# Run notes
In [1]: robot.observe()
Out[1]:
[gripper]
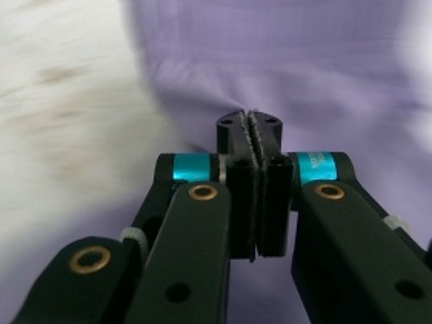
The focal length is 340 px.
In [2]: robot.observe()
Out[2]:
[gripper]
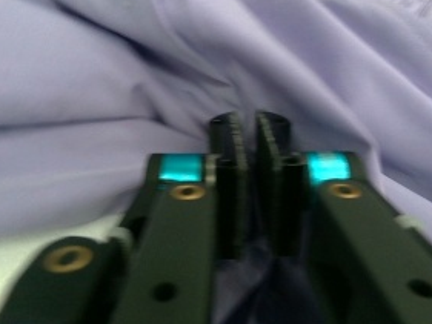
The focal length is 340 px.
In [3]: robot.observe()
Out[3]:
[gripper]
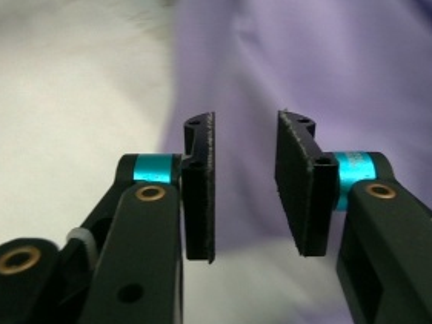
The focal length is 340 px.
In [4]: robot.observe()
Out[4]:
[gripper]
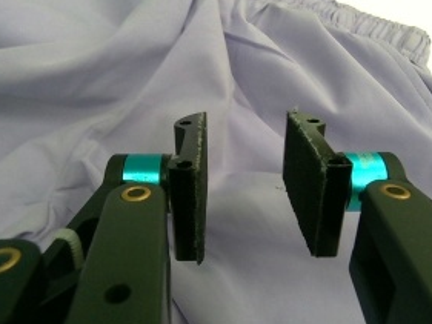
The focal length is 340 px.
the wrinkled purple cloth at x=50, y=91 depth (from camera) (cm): 17
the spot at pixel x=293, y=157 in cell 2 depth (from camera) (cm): 8
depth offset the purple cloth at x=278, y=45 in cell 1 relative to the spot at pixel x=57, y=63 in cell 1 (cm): -3
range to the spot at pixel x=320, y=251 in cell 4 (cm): 9
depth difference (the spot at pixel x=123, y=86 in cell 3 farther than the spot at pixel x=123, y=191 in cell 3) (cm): 11
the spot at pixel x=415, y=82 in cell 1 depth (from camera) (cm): 23
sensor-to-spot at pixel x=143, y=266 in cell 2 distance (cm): 5
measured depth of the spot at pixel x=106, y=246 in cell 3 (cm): 6
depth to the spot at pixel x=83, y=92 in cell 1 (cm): 20
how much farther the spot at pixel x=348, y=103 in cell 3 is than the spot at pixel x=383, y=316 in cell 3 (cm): 11
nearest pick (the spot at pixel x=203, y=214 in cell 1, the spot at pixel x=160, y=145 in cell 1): spot at pixel x=203, y=214 in cell 1
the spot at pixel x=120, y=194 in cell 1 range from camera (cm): 17
